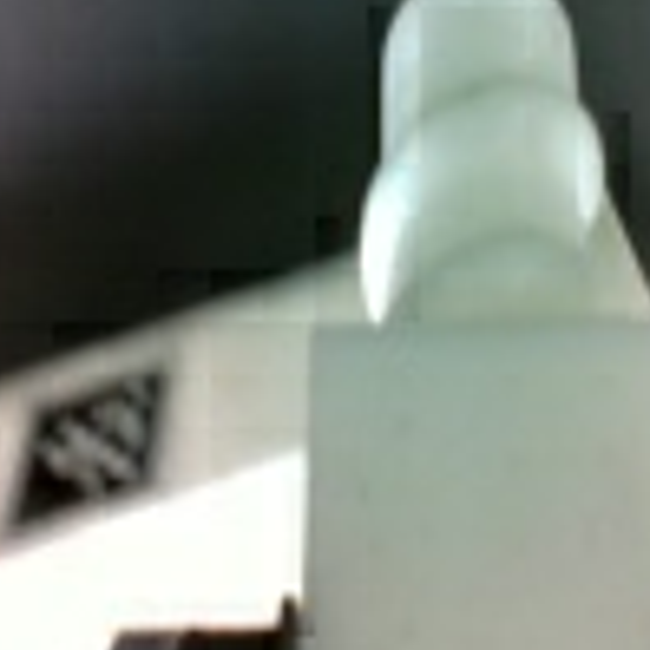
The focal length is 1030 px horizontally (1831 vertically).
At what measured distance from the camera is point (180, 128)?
16.4 centimetres

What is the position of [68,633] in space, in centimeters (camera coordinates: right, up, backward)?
(-3.4, -2.3, -14.6)

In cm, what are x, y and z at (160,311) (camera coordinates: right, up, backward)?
(-2.6, 0.1, -17.1)

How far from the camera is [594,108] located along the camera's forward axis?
164mm

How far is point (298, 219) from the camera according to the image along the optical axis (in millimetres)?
168

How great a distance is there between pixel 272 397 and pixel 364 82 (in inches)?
1.31

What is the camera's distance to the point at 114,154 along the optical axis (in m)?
0.165

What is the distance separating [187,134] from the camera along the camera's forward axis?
0.538 ft

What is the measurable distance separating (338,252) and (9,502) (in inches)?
2.07

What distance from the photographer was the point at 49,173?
16.5 cm

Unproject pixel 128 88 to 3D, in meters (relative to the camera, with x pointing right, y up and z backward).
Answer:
(-0.030, 0.021, -0.162)

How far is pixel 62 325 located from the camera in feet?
0.561

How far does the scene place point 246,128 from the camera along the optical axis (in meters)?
0.164

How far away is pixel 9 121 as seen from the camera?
0.163 meters
